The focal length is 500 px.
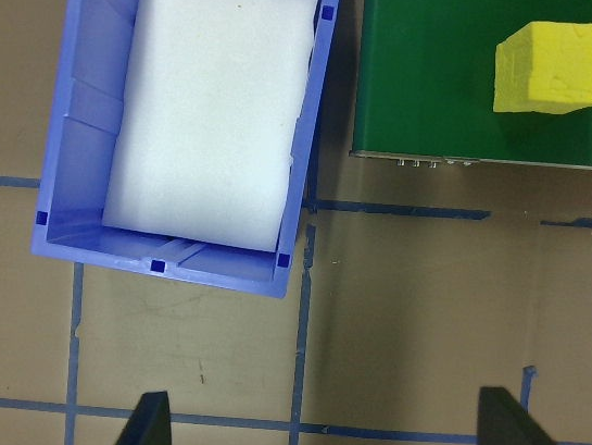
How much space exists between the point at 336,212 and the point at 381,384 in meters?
0.187

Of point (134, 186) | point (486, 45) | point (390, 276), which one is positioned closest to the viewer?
point (486, 45)

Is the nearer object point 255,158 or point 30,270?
point 255,158

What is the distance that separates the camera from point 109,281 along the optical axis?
527 mm

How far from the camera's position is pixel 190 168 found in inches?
19.14

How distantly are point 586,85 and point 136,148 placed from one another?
386 mm

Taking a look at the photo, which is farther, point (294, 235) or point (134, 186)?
point (134, 186)

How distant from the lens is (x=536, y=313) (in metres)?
0.526

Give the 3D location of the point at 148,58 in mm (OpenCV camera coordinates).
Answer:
(-142, -158, 479)

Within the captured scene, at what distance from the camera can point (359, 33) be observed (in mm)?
509

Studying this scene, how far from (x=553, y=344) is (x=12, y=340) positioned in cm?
57.1

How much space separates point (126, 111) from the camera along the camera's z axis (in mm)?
482

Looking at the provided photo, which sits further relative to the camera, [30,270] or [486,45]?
[30,270]

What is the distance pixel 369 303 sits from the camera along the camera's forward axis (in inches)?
20.73

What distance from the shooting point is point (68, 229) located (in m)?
0.420

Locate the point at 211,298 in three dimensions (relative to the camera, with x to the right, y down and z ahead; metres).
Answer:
(-0.089, 0.080, 0.527)

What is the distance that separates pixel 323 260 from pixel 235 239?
0.097 m

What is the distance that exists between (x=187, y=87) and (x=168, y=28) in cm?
5.8

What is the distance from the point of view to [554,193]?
519 mm

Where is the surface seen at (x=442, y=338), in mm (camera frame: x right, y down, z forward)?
(152, 121, 528)

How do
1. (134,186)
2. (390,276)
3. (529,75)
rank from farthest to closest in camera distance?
1. (390,276)
2. (134,186)
3. (529,75)

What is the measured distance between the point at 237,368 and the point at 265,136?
0.801 feet

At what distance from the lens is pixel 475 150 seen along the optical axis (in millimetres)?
446
